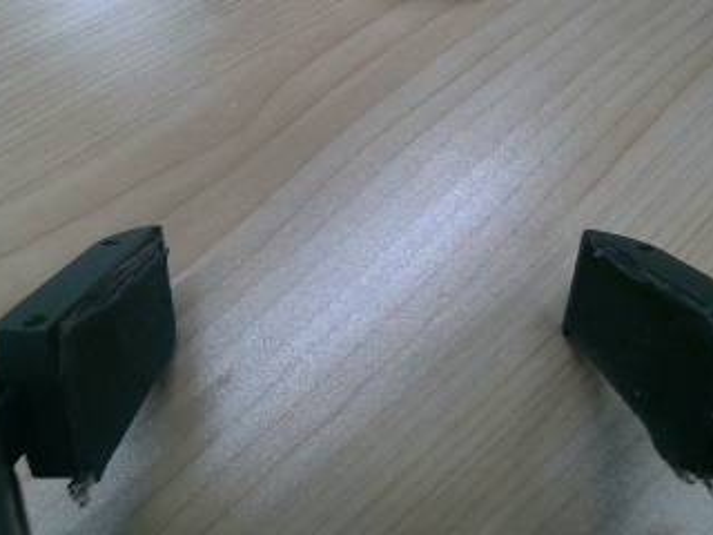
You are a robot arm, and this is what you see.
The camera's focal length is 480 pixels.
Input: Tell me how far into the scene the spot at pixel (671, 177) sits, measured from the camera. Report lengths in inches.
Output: 4.9
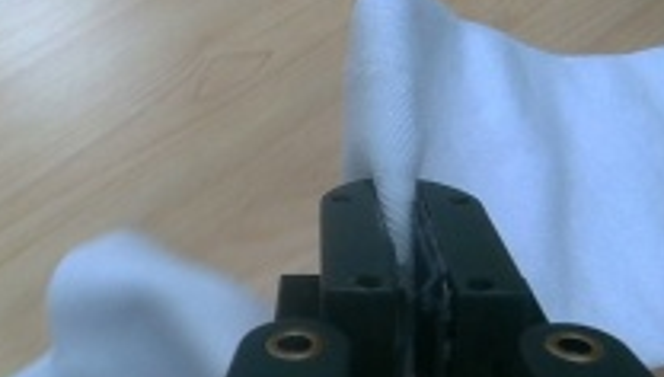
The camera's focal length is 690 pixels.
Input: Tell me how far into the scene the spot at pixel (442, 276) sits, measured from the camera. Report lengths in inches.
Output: 3.5
